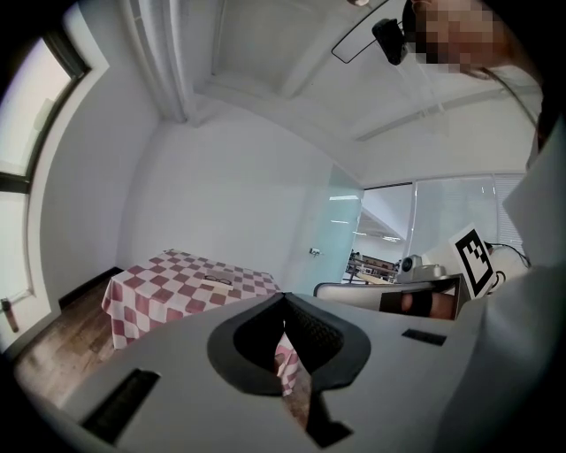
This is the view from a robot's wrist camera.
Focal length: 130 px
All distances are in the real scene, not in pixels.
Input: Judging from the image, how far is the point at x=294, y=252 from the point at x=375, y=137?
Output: Approx. 9.4 feet.
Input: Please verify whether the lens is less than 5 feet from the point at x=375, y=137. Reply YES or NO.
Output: NO.
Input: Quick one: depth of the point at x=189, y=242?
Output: Approx. 4.3 feet.
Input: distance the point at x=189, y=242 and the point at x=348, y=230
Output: Approx. 7.7 feet.
